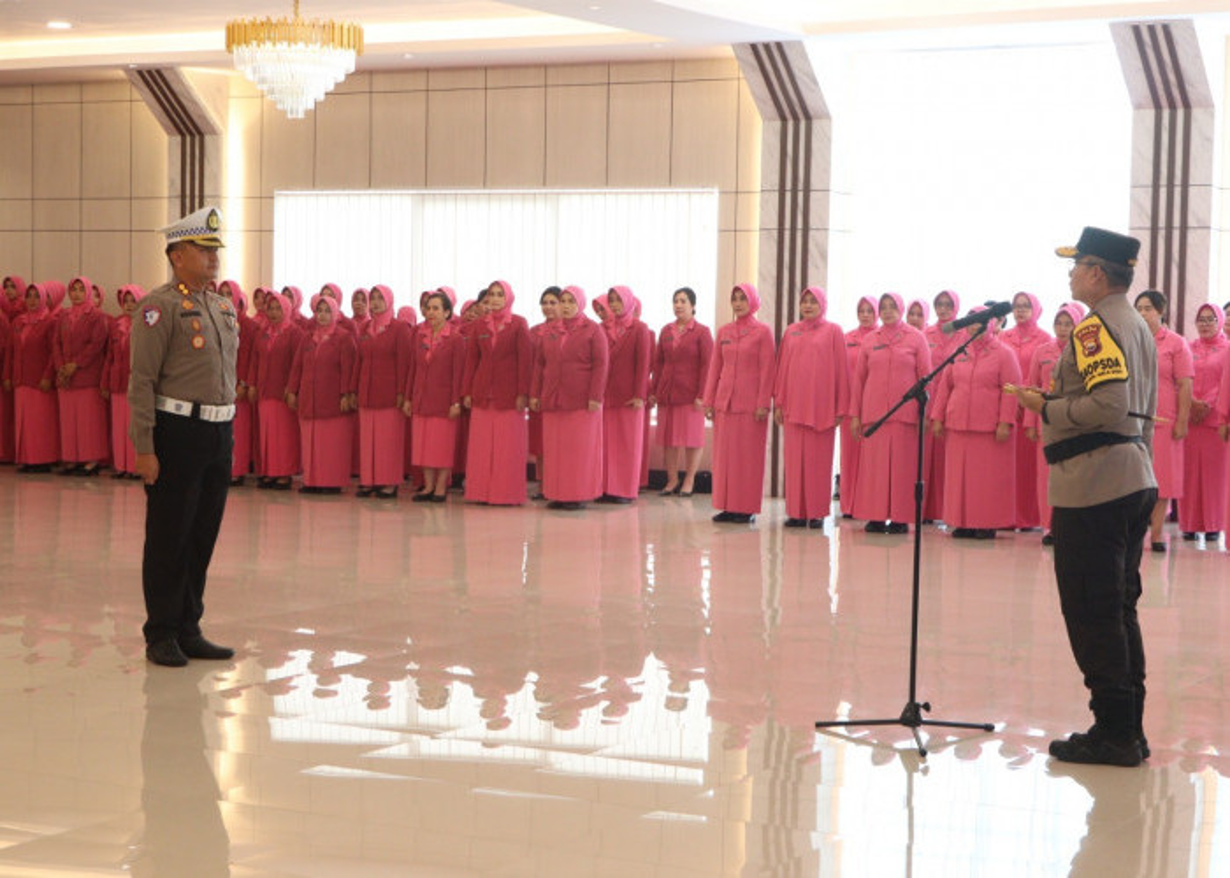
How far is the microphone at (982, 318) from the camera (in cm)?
543.8
